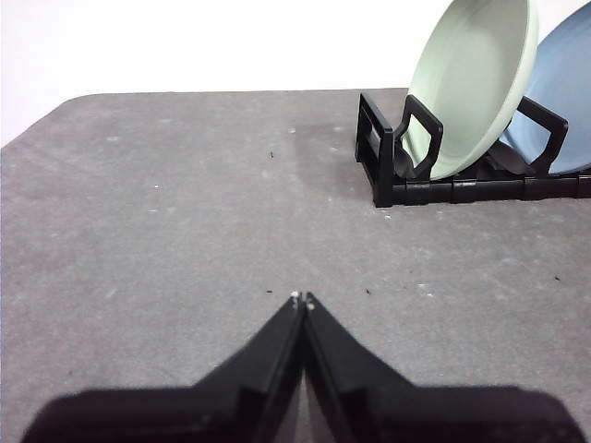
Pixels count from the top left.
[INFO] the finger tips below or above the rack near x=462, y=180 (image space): below
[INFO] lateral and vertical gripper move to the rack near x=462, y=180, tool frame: 15.6 centimeters to the right; 3.4 centimeters down
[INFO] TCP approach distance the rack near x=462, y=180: 28.6 centimeters
